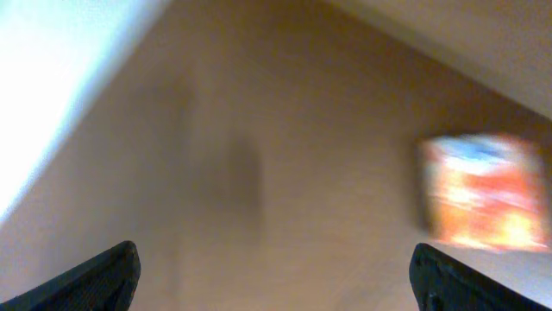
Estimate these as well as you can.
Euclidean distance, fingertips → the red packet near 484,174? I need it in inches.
7.8in
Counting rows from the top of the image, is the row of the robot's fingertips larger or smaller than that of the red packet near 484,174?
larger
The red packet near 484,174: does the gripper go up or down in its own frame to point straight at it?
down
